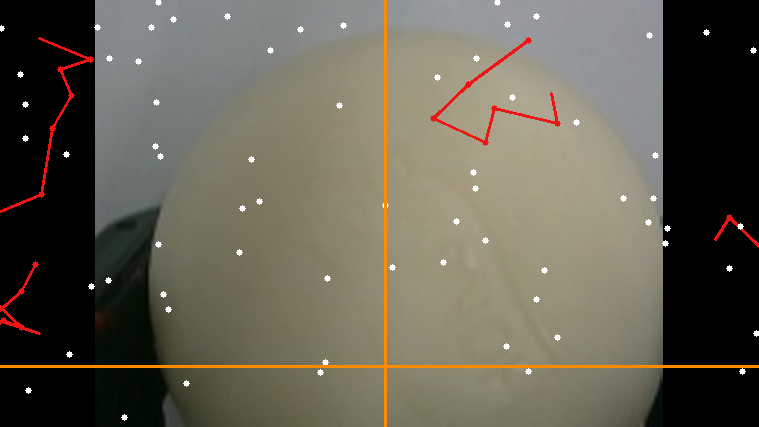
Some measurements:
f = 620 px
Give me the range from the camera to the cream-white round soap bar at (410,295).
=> Somewhere near 6.3 centimeters.
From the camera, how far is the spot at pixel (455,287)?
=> 6.3 centimeters or so.
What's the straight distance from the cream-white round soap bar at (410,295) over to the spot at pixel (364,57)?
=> 2.8 centimeters
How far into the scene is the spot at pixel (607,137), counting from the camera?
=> Looks like 7.3 centimeters.
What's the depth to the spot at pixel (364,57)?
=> The depth is 7.1 centimeters.
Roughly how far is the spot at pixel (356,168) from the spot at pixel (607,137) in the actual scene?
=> Roughly 3.0 centimeters.
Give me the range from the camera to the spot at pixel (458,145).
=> 6.6 centimeters from the camera.
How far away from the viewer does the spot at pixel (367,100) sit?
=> 6.8 centimeters, roughly.
